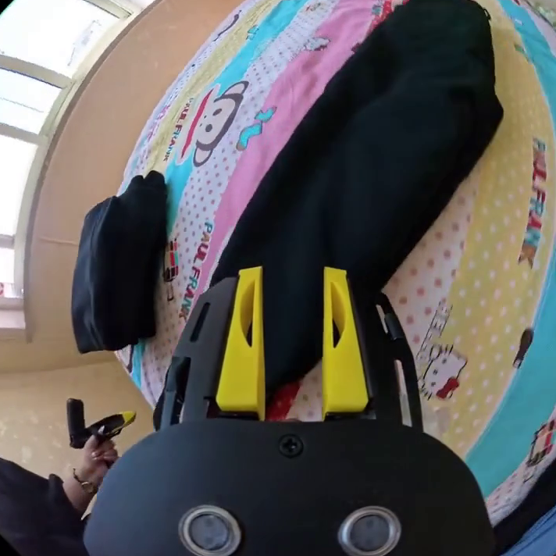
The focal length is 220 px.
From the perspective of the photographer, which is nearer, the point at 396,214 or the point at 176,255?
the point at 396,214

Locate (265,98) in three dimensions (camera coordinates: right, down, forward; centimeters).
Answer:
(-2.2, -26.4, 26.0)

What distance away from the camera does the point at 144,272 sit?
0.323 metres

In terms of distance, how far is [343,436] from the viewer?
4.5 cm

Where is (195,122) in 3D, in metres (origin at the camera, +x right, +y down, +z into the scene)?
(-0.161, -0.292, 0.341)

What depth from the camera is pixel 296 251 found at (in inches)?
7.70

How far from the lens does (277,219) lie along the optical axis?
21.0cm

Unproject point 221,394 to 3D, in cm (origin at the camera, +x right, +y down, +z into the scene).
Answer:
(-1.8, 3.7, 6.3)

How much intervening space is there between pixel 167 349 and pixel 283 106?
394mm

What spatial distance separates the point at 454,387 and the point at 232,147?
1.243 feet

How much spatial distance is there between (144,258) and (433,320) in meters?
0.387

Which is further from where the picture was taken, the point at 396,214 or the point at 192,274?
the point at 192,274

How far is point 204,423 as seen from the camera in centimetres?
4.9

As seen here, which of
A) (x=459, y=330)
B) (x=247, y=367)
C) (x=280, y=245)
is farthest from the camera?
(x=280, y=245)

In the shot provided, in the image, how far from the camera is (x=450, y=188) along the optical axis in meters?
0.142

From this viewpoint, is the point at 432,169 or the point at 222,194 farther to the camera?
the point at 222,194

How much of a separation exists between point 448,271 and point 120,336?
44.0cm

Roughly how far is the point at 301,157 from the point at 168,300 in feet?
0.903

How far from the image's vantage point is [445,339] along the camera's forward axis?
14.0 centimetres

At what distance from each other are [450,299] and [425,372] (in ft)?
0.206

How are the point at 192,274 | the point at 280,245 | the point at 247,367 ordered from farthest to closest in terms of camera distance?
the point at 192,274 > the point at 280,245 > the point at 247,367

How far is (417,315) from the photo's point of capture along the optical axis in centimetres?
15.4

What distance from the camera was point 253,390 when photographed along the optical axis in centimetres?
6.4
